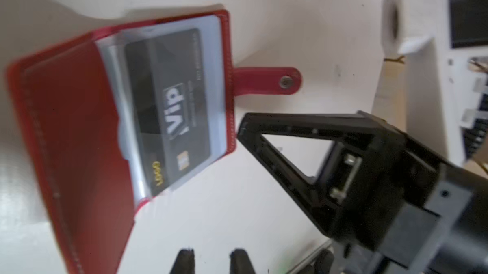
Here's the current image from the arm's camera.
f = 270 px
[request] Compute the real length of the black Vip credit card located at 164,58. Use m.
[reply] My estimate is 0.089 meters.
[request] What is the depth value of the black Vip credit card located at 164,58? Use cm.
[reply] Estimated at 15.6 centimeters.
